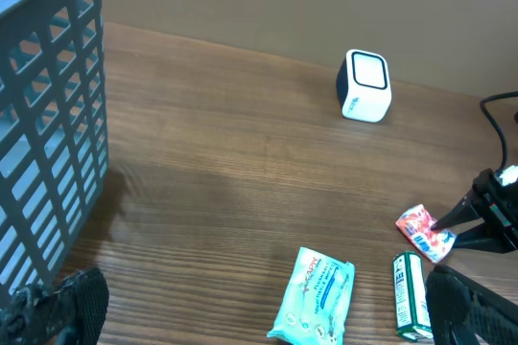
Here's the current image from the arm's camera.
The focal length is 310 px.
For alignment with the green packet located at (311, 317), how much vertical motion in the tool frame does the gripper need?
19.6 centimetres down

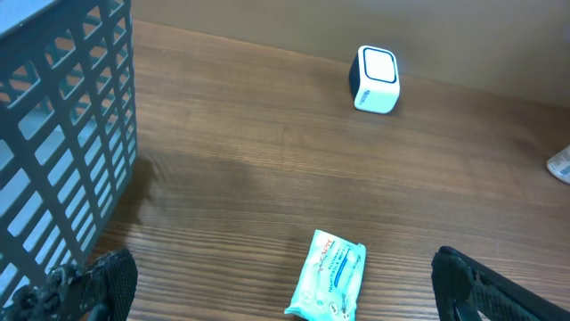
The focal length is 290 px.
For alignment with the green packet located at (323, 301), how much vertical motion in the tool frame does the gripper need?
19.6 centimetres down

